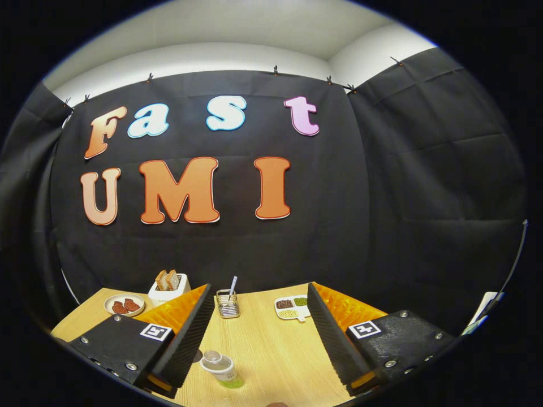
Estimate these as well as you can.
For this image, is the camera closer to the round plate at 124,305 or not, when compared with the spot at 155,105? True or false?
True
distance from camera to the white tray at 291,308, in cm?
About 56.5 centimeters from the camera.
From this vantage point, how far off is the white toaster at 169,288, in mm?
Close to 494 millimeters.
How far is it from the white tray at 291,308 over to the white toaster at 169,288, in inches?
17.3 inches
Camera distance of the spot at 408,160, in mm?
Depth: 684 millimeters.
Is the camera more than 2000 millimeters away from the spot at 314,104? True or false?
False
